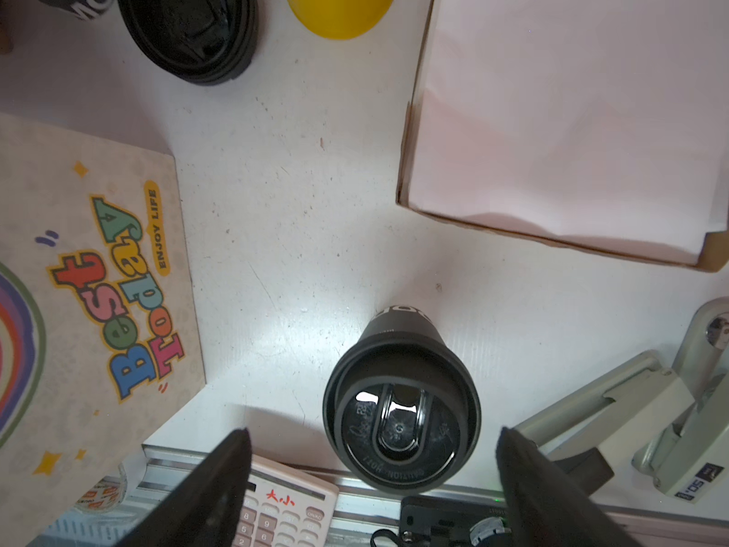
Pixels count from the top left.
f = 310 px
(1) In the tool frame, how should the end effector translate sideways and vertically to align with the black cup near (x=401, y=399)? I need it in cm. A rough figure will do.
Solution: 1 centimetre to the right, then 4 centimetres down
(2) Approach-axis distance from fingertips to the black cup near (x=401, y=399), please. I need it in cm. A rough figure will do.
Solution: Around 5 centimetres
